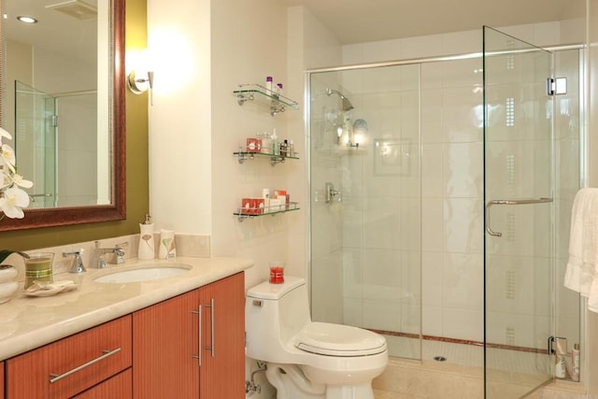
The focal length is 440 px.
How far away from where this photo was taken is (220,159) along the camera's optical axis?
7.02ft

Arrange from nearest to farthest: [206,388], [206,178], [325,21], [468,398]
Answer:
[206,388], [206,178], [468,398], [325,21]

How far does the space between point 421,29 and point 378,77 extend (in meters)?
0.80

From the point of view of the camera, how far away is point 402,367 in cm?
283

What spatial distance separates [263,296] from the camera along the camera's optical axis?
2.27 meters

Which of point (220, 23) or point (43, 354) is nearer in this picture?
point (43, 354)

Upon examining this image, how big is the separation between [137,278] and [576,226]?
6.16 ft

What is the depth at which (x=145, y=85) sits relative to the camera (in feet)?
6.81

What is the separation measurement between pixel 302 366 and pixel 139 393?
121 centimetres

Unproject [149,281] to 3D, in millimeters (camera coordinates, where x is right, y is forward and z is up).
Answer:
(-512, 1505, -281)

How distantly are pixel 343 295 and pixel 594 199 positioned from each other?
69.7 inches

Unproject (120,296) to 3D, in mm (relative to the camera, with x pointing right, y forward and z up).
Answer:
(-524, 1289, -284)

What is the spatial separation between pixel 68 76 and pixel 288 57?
155cm

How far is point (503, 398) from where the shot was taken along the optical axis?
92.4 inches

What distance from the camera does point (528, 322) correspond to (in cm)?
245

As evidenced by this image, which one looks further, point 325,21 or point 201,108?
point 325,21

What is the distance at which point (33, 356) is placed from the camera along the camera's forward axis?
98 cm

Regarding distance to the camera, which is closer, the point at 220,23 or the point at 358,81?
the point at 220,23

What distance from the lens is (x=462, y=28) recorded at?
3.43 meters

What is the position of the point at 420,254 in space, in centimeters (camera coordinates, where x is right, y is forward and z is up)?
(84, 305, -38)

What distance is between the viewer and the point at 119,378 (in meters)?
1.22

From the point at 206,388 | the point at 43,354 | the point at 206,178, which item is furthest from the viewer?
the point at 206,178

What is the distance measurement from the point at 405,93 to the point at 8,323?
258cm
